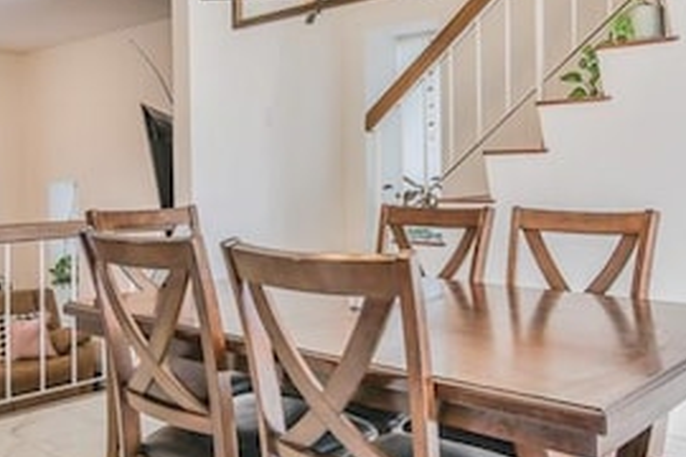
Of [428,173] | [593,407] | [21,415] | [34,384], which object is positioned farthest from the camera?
[34,384]

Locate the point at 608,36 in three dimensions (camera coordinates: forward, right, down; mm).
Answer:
(3424, 1219, -889)

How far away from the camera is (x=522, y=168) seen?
3248 millimetres

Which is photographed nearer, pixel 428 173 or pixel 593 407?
pixel 593 407

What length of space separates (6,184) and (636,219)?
21.4 ft

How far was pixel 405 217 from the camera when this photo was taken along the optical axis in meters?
2.70

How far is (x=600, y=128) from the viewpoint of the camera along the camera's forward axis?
3.00 metres

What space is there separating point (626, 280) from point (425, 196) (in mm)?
1448

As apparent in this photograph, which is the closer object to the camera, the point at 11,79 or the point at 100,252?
the point at 100,252

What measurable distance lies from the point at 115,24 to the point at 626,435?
562cm

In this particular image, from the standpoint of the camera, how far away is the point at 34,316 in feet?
21.1

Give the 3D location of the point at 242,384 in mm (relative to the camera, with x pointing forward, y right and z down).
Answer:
(2498, -328, 502)

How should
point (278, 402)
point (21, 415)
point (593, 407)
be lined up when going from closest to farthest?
1. point (593, 407)
2. point (278, 402)
3. point (21, 415)

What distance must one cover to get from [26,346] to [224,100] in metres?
3.18

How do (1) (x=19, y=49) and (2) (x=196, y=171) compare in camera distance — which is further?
(1) (x=19, y=49)

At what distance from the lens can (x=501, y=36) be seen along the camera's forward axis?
4287mm

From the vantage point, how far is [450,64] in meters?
4.42

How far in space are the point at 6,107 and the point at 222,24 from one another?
4.17 meters

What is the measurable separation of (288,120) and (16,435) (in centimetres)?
222

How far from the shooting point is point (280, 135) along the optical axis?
4448 millimetres

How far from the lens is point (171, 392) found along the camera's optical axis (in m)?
1.81

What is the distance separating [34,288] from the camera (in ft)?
23.0

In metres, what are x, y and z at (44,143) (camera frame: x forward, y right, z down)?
(7.13, -2.84, -0.83)
